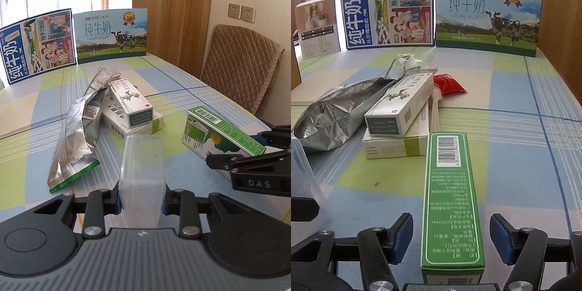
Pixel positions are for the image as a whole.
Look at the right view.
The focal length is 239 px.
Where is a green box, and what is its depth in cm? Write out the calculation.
Pixel: (451, 195)
Edge pixels: (424, 201), (476, 201)
Size in pixels = 476 - 424 = 52 px
Real size ~ 2.6 cm
Distance = focal length * real size / size in pixels = 239 * 2.6 / 52 = 11.9 cm
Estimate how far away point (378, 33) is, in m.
0.588
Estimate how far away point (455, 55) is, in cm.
54.1
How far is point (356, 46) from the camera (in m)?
0.619
